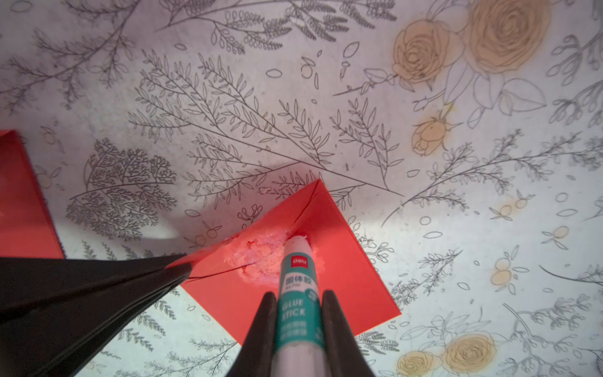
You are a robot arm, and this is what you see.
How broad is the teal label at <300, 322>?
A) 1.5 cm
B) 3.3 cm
A

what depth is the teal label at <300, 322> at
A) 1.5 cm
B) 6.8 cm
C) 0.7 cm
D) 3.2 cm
B

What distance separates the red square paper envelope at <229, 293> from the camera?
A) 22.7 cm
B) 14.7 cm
B

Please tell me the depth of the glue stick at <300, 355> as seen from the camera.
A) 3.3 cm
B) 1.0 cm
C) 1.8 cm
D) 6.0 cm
D

